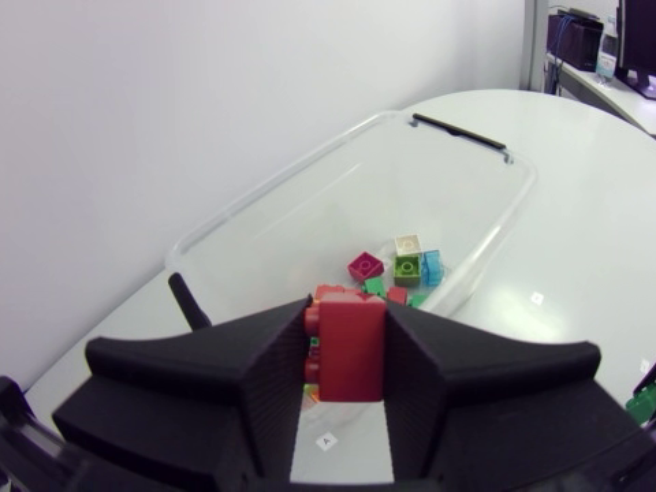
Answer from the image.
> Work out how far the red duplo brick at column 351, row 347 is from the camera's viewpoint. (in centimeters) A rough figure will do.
9
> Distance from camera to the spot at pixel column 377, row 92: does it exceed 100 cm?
No
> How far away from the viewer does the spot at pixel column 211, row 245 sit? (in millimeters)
254
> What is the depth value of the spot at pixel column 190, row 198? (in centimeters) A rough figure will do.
47
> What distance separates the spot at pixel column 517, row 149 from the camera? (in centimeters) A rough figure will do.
51
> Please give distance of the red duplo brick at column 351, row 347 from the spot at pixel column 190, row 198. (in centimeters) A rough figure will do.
46
